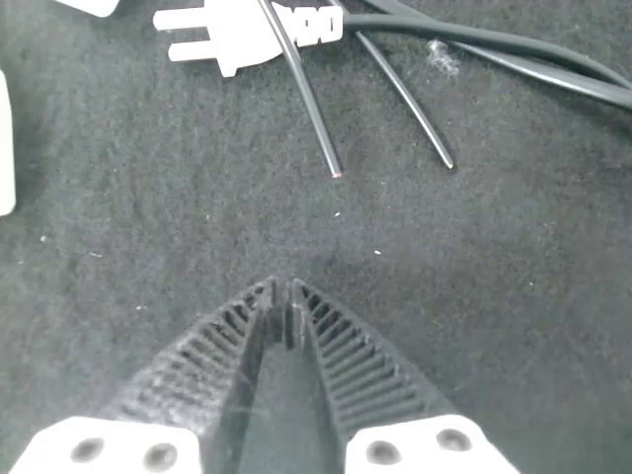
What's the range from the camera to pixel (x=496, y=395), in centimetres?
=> 13.1 cm or so.
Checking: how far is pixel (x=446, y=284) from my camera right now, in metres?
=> That's 0.133 m.
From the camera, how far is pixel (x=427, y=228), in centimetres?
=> 13.4 cm from the camera.
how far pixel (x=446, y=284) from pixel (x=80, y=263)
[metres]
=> I'd say 0.110 m.
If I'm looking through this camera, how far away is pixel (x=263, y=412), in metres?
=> 0.131 m.
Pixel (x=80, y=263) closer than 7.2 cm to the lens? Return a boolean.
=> False
